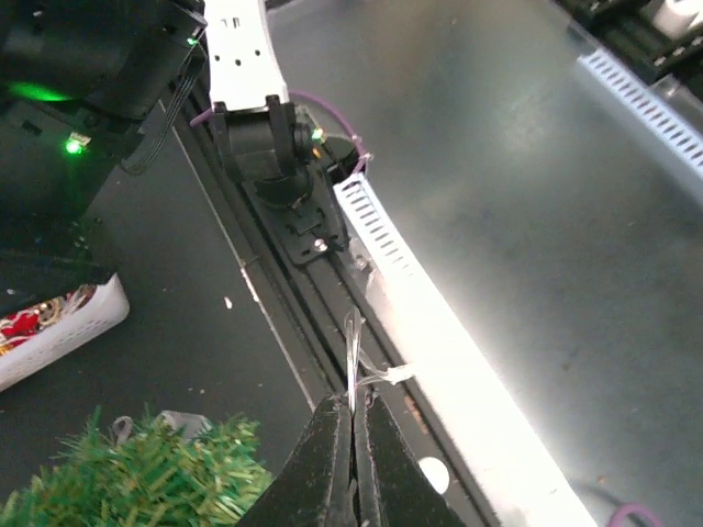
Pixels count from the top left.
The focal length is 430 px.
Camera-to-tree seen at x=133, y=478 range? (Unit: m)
About 0.215 metres
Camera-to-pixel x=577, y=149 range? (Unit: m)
About 0.518 metres
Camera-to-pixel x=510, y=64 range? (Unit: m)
About 0.574 metres
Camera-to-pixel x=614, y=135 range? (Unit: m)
About 0.522 metres
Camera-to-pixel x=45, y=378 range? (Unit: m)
About 0.460 metres
